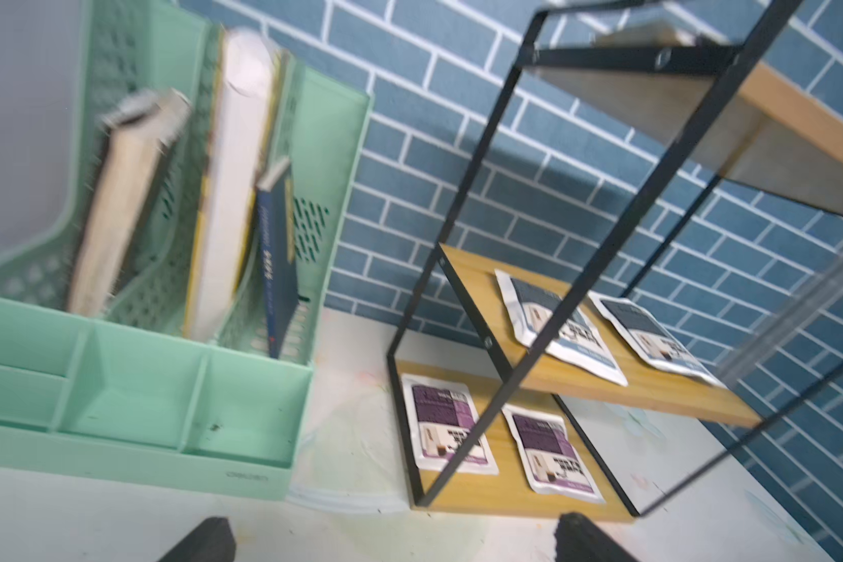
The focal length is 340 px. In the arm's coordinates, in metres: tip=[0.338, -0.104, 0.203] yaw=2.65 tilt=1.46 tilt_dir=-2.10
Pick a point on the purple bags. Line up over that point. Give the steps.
Purple bags: at (442, 423)
Where the gripper would land: below the image
Offset right in the image: about 0.132 m
Offset up in the image: about 0.222 m
Image right, in the arm's axes = (cos(yaw), sin(yaw)) = (cos(2.65), sin(2.65)) = (-0.882, 0.472)
Image up, in the arm's axes = (-sin(yaw), cos(yaw)) = (-0.472, -0.882)
Move = offset right * image right + offset up * image up = 0.132 * (-0.882, 0.472) + 0.222 * (-0.472, -0.882) = (-0.221, -0.134) m
Target = tip + move = (0.338, -0.104) + (-0.221, -0.134) = (0.117, -0.238) m
Distance to move = sqrt((-0.221)^2 + (-0.134)^2) = 0.258 m
Lined up to begin with (within 0.02 m)? 0.258 >= 0.02, so no
